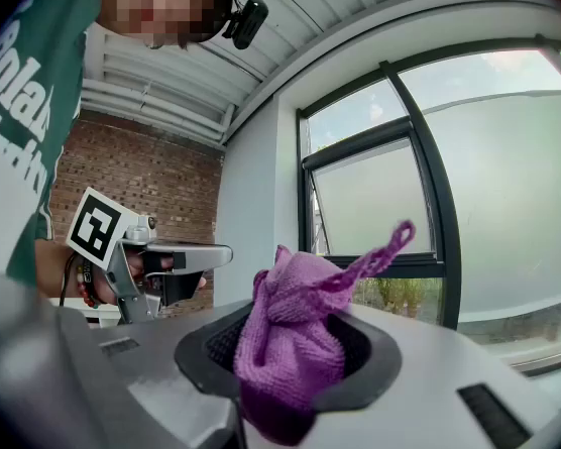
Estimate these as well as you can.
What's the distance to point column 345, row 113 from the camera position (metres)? 0.993
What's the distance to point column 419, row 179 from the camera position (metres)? 0.685
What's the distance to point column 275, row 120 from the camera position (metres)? 1.093
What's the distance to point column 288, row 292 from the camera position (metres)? 0.080
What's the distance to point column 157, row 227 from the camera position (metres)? 1.284
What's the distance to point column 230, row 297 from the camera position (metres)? 1.261
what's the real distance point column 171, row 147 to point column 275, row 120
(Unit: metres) 1.218
